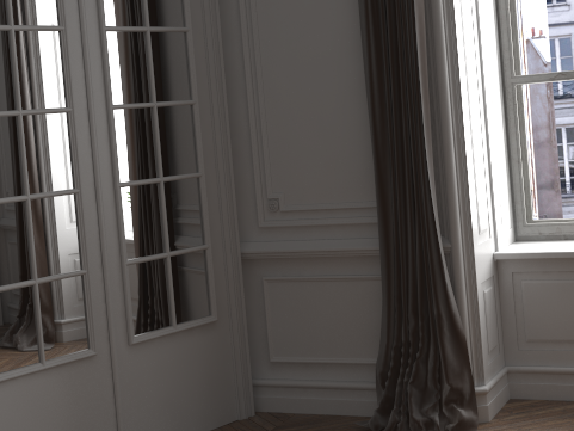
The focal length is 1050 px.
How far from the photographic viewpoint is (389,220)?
465cm

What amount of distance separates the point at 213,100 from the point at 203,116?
0.09m

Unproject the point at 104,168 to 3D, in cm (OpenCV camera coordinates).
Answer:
(-77, -20, 445)

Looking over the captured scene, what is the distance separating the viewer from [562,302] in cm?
482

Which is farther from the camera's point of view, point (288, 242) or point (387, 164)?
point (288, 242)

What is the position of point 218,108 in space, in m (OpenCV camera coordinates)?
(-0.32, -0.50, 4.91)

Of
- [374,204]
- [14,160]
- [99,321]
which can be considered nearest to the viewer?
[14,160]

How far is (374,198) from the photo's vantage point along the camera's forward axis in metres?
4.79

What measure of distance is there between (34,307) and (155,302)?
0.63 meters

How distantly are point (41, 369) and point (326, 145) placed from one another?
1613 millimetres

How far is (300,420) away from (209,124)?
143cm

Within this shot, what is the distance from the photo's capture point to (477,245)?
184 inches

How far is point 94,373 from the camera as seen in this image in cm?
441

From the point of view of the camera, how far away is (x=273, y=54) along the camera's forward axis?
16.1ft

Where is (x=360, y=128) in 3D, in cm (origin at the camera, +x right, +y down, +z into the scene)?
(34, -40, 478)

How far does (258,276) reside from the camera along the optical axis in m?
5.10

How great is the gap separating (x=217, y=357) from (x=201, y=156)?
0.93m

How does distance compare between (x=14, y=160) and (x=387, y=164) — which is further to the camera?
(x=387, y=164)

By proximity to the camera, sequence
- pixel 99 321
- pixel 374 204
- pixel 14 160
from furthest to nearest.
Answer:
pixel 374 204 > pixel 99 321 > pixel 14 160

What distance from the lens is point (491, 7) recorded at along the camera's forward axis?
5.01 meters

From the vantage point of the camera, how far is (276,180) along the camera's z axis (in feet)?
16.4

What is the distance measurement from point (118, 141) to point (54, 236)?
516 millimetres
